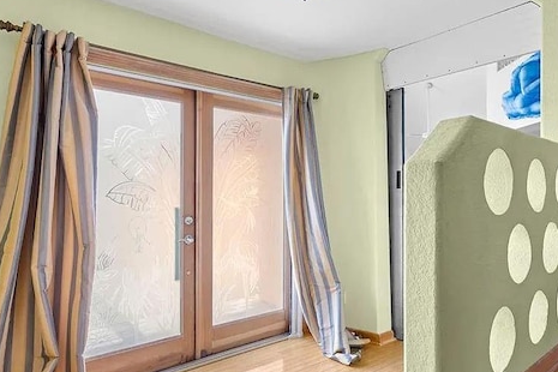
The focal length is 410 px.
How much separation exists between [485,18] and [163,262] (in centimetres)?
282

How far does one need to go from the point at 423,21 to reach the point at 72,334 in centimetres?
290

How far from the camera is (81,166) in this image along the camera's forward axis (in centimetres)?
230

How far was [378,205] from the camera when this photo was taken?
3428 mm

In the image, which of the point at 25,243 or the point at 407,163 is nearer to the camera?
the point at 407,163

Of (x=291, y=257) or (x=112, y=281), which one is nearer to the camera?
(x=112, y=281)

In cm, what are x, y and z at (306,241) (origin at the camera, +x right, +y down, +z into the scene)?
(23, 46, 335)

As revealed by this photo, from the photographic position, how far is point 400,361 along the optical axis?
2964 millimetres

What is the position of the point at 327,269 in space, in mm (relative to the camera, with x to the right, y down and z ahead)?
(394, 679, 3318)

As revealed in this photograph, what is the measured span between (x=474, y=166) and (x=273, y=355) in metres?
2.40

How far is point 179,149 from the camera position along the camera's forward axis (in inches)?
119

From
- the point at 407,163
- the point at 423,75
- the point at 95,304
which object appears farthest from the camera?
the point at 423,75

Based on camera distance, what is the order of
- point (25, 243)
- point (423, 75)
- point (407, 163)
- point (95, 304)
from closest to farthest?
point (407, 163)
point (25, 243)
point (95, 304)
point (423, 75)

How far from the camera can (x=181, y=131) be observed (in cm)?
304

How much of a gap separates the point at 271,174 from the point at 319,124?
0.67 meters

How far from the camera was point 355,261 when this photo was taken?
3.55 m

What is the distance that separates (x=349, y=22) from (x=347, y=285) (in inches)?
85.1

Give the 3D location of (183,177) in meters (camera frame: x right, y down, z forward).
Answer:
(-0.69, -0.07, 3.03)

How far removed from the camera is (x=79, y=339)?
2.23 meters

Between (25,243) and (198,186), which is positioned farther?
(198,186)

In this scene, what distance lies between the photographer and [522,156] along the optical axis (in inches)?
62.0

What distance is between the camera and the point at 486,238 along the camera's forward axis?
1.35 m

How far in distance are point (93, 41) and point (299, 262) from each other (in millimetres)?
2098
